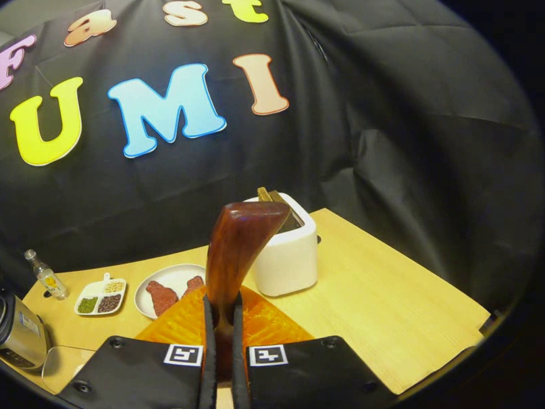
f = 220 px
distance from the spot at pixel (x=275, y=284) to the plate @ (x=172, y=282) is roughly 0.26 metres
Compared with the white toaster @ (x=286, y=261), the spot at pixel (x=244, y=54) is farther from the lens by 0.33 metres.
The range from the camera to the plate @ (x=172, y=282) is 0.46 metres.
